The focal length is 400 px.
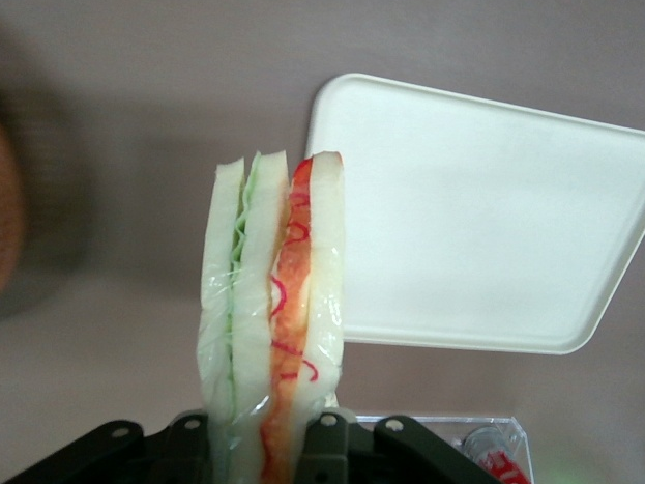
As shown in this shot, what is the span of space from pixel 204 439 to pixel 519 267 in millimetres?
411

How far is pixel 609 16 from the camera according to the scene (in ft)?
1.151

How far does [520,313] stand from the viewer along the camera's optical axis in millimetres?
465

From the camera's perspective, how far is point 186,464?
9.8 cm

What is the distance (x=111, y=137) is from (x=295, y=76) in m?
0.165

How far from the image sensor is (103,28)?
312 millimetres

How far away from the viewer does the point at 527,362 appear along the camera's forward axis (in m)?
0.497

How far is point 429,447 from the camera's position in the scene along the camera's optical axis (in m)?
0.105

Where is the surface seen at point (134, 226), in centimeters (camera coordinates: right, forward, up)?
(-17.5, 37.4, 1.4)

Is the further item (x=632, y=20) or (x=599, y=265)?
(x=599, y=265)

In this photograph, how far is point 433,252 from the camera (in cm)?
42.0

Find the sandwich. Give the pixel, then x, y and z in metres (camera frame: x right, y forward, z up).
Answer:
[274, 317], at (-0.015, 0.129, -0.024)

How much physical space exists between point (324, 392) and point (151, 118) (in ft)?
0.988

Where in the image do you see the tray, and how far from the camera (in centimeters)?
(478,218), 41.1 centimeters

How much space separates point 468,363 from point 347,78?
14.08 inches

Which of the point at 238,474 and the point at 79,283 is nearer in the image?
the point at 238,474

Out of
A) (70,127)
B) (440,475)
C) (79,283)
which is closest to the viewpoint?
(440,475)

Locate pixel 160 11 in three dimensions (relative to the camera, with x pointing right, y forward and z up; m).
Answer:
(-0.125, 0.313, 0.178)

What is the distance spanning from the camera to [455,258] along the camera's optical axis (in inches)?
16.79
